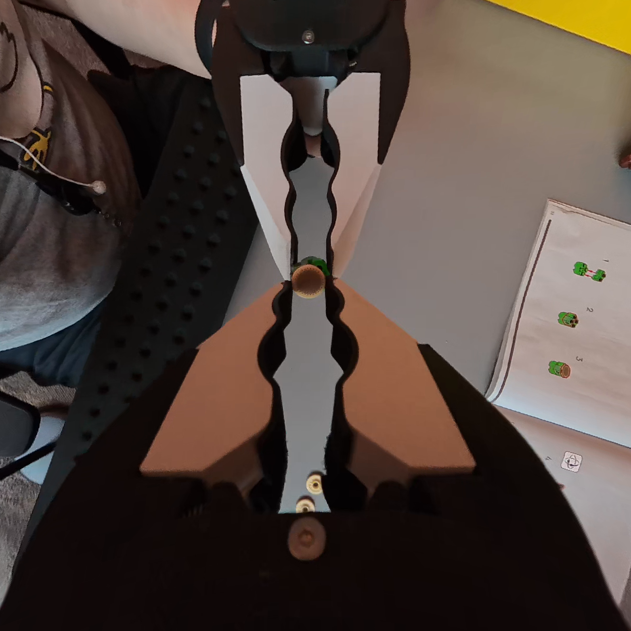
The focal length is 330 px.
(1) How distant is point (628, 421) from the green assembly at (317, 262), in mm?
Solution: That's roughly 334 mm.
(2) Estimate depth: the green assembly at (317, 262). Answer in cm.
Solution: About 15.5 cm from the camera.
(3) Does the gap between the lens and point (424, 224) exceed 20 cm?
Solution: Yes
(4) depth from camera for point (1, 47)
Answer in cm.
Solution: I'd estimate 24.1 cm.
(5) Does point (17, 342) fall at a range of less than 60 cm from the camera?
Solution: Yes
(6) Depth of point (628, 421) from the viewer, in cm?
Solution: The camera is 29.4 cm from point (628, 421).
